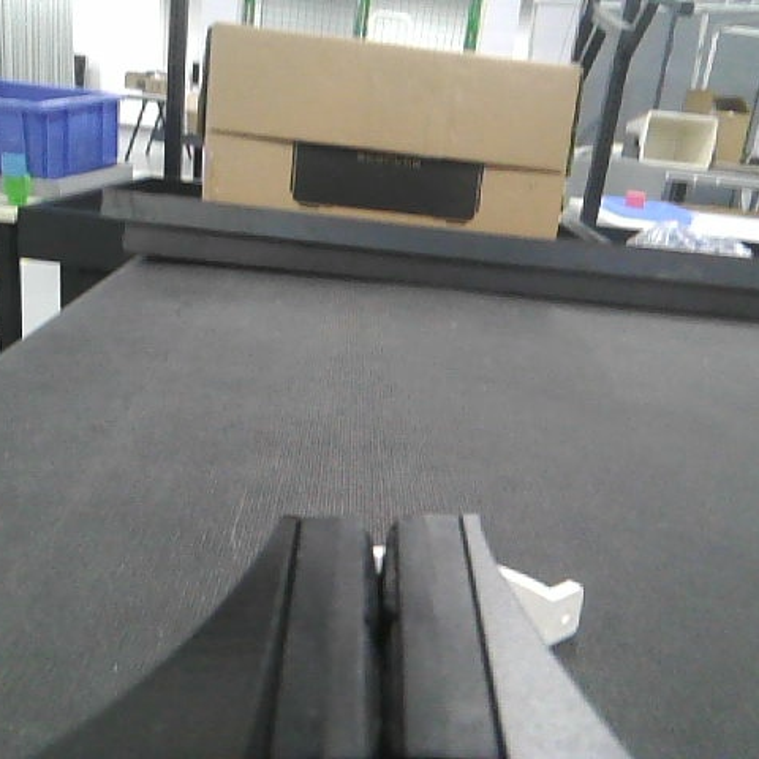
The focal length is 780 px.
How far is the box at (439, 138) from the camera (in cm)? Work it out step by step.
Actual size: about 44.8 cm
Endpoints: (207, 111), (569, 154)
Size in the image = sqrt((569 - 207)^2 + (154 - 111)^2) = 365 px
Distance = focal length * actual size / size in the image = 780 * 44.8 / 365 = 95.7 cm
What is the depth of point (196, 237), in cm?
96.3
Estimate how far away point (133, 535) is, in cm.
41.1
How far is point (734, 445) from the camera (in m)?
0.605
